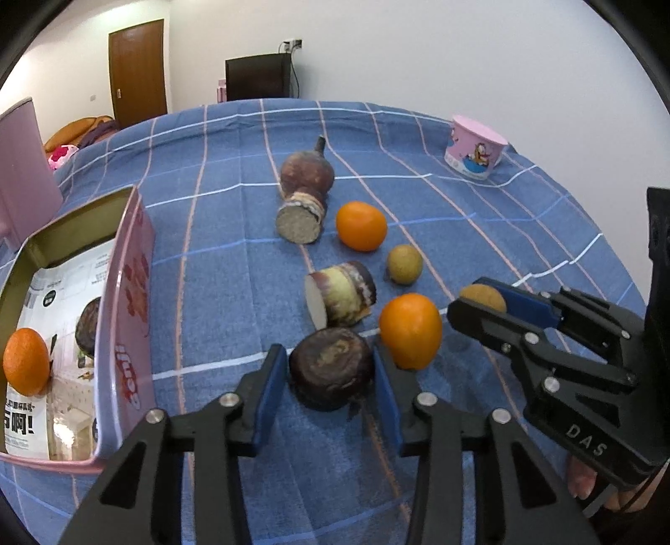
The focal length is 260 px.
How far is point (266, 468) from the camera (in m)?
0.089
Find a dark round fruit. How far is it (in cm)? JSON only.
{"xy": [331, 367], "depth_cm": 10.4}
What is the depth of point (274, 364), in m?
0.101
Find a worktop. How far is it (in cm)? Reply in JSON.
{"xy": [210, 268], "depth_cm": 16.1}
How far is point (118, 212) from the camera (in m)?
0.159
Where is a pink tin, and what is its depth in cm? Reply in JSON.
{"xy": [126, 302], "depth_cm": 10.5}
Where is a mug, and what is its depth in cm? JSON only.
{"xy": [475, 147], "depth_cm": 30.1}
